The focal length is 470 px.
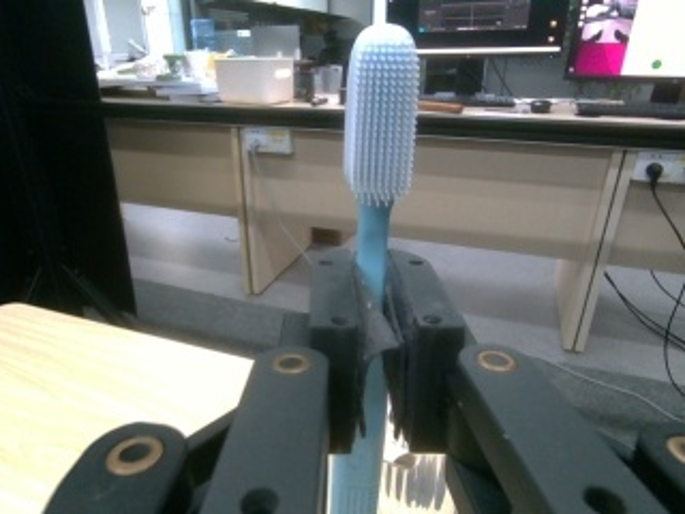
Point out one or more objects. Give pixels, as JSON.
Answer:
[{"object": "toothbrush", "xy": [379, 118]}]

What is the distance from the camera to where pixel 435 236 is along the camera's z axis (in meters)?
1.457

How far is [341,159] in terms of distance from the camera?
1450 mm

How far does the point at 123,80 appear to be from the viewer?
158.7 centimetres

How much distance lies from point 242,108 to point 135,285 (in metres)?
1.149

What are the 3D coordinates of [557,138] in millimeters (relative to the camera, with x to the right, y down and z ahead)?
(391, -217, 861)

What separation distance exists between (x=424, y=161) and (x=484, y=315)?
2.134ft

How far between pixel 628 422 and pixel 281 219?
1.178m

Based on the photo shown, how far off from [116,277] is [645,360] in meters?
1.633

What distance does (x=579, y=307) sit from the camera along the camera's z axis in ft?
4.721

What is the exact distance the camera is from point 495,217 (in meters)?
1.374

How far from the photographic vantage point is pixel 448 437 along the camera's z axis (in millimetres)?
79

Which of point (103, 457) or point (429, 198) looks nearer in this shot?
point (103, 457)

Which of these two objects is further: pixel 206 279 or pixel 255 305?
pixel 206 279

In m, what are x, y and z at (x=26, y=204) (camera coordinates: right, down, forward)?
(-0.874, -0.146, 1.245)

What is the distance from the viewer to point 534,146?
127.5cm

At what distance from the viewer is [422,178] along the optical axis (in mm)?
1395

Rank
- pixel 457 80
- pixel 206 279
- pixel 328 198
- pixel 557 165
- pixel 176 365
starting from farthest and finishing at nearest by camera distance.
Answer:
1. pixel 206 279
2. pixel 457 80
3. pixel 328 198
4. pixel 557 165
5. pixel 176 365
